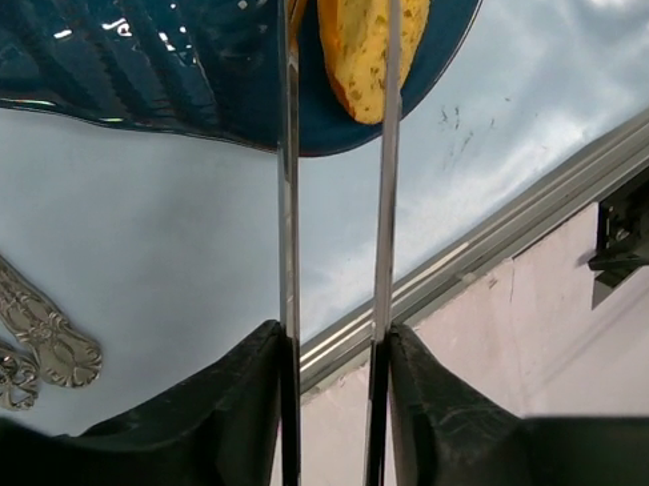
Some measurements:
### Q: lateral offset of the dark blue shell-shaped plate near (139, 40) from the end effector's fingertips.
6.8 centimetres to the left.

### Distance the end effector must still advance to draw even with the dark blue shell-shaped plate?
8.9 centimetres forward.

